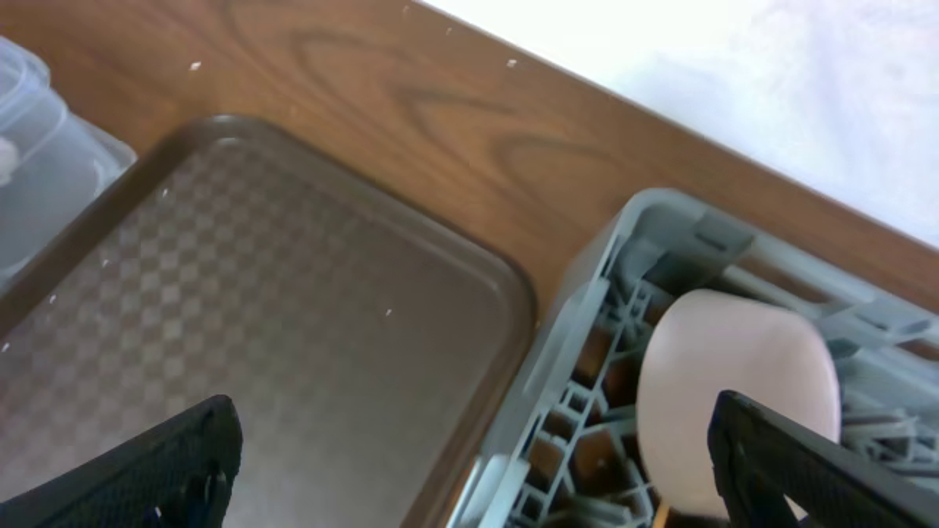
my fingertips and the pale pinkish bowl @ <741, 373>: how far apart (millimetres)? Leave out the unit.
174
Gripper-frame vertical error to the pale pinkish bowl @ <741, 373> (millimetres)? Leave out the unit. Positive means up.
-64
